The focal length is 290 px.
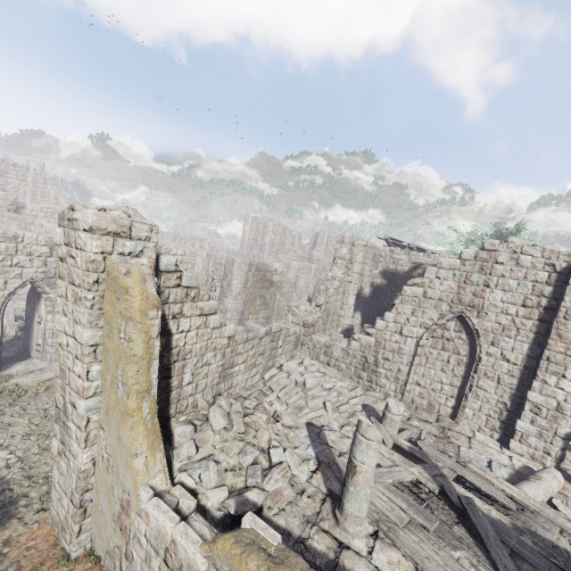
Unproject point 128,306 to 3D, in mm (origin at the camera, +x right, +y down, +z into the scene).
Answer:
(-2847, 381, 5191)

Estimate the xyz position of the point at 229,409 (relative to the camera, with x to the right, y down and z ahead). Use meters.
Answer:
(-1.66, 3.67, 8.48)

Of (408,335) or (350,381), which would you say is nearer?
(408,335)

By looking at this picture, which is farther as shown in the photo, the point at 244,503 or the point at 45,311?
the point at 45,311

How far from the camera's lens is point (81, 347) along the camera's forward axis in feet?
18.2

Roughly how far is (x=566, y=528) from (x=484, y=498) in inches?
59.8

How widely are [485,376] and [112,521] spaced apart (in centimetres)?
1178

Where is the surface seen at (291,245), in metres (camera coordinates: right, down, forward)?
(0.90, -6.14, 44.12)

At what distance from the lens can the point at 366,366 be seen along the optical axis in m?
12.7

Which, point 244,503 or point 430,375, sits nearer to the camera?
point 244,503

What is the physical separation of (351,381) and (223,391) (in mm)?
6146

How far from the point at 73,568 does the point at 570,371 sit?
46.0 ft

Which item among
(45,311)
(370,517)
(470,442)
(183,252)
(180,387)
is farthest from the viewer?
(183,252)

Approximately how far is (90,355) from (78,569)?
4539 mm

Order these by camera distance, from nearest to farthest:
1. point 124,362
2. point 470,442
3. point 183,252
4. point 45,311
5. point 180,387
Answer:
point 124,362 → point 180,387 → point 470,442 → point 45,311 → point 183,252

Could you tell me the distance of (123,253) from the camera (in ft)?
18.7

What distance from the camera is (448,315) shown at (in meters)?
11.0

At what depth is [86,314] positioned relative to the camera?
5414mm

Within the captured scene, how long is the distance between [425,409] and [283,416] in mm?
6438

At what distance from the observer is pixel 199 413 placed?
8430 mm

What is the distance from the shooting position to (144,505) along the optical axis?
5.09 meters

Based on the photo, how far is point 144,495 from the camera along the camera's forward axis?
511 cm

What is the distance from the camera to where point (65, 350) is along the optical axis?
5.94 meters
